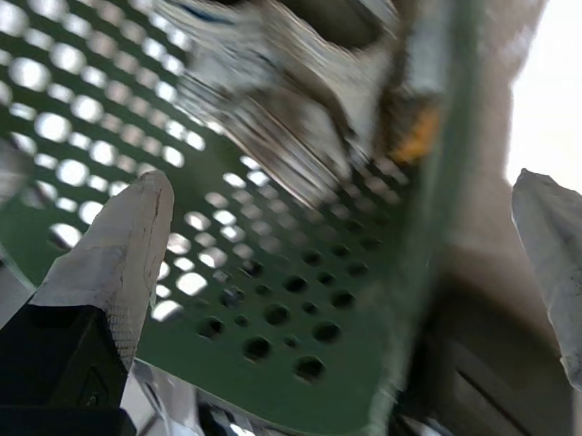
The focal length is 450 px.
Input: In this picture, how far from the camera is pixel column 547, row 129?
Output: Depth: 40.3 cm.
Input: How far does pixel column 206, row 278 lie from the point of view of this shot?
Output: Roughly 37.0 cm.
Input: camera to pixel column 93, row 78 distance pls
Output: The camera is 33.5 cm from pixel column 93, row 78.
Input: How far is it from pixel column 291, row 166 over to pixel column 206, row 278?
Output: approx 13.3 cm
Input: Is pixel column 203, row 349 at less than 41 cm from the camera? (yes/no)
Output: yes
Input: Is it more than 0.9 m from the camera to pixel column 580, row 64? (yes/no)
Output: no
